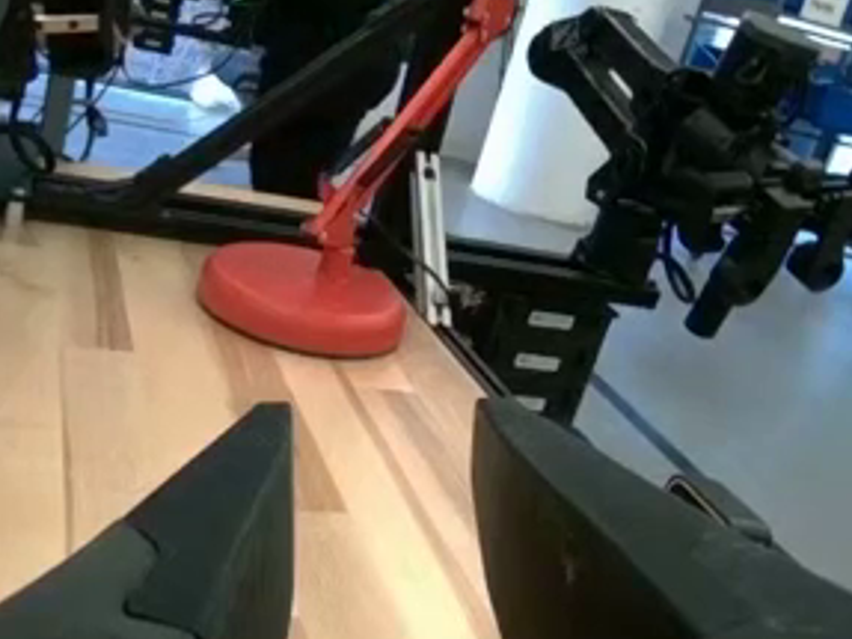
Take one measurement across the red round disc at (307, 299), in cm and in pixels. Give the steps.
Actual size ≈ 14.2 cm
Edges: (202, 269), (402, 326)
Apparent size = sqrt((402 - 202)^2 + (326 - 269)^2) = 208 px
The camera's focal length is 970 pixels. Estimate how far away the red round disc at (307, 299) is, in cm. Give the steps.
Distance from the camera = focal length * actual size / apparent size = 970 * 14.2 / 208 = 66.2 cm
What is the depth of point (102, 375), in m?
0.533
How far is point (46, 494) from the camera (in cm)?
41.9
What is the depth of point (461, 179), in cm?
437.9
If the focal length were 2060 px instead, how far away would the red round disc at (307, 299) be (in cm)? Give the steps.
Distance from the camera = focal length * actual size / apparent size = 2060 * 14.2 / 208 = 140.6 cm
